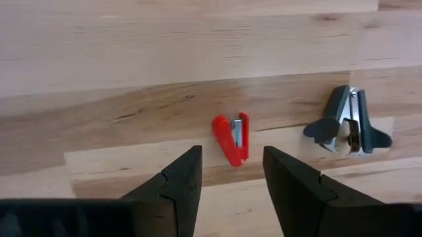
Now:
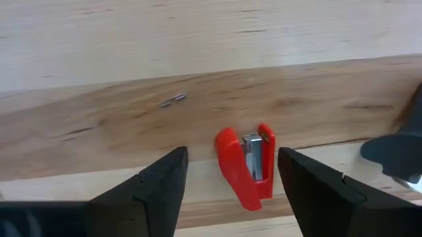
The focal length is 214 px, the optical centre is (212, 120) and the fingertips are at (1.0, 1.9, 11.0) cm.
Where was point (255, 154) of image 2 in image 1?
[237, 130]
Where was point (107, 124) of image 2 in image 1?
[143, 112]
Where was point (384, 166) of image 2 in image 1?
[315, 138]
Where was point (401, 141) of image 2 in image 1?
[325, 123]
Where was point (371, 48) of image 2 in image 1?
[304, 69]
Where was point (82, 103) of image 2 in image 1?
[127, 98]
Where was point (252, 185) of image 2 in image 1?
[236, 151]
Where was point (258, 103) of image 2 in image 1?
[238, 100]
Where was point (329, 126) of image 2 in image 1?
[283, 115]
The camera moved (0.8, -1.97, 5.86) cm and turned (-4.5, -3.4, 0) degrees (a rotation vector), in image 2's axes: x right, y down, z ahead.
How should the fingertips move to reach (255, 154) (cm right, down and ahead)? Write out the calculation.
Match in image 1: (237, 130)
Lens distortion: small
Without the rotation = (237, 130) rotated by (4.5, 3.4, 0) degrees = (250, 113)
Shift in y = 113 - 154 = -41 px
Pixels from centre = 113 - 120 = -7 px
Depth = (focal length · move down - pixels from centre · move ahead) / shift = (214 · (-1.97) - (-7) · 5.86) / (-41) = (-421.58 - (-41.02)) / (-41) = -380.56 / (-41) = 9.3 cm
Right of the camera = (x - centre x) · depth / focal length = (255 - 212) · 9.3 / 214 = 1.9 cm
Down from the camera = (y - centre y) · depth / focal length = (154 - 120) · 9.3 / 214 = 1.5 cm
Offset = (right, down, depth) - fingertips = (1.9, 1.5, 9.3) - (1.0, 1.9, 11.0) = (0.9, -0.4, -1.7) cm
Between the fingers? yes
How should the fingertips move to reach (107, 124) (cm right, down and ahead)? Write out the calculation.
Match in image 1: (143, 112)
Lens distortion: small
Without the rotation = (143, 112) rotated by (4.5, 3.4, 0) degrees = (156, 95)
Shift in x = 156 - 107 = 49 px
Pixels from centre = 156 - 212 = -56 px
Depth = (focal length · move right - pixels from centre · move ahead) / shift = (214 · 0.8 - (-56) · 5.86) / 49 = (171.2 - (-328.16)) / 49 = 499.36 / 49 = 10.2 cm
Right of the camera = (x - centre x) · depth / focal length = (107 - 212) · 10.2 / 214 = -5.0 cm
Down from the camera = (y - centre y) · depth / focal length = (124 - 120) · 10.2 / 214 = 0.2 cm
Offset = (right, down, depth) - fingertips = (-5.0, 0.2, 10.2) - (1.0, 1.9, 11.0) = (-6.0, -1.7, -0.8) cm
Between the fingers? no
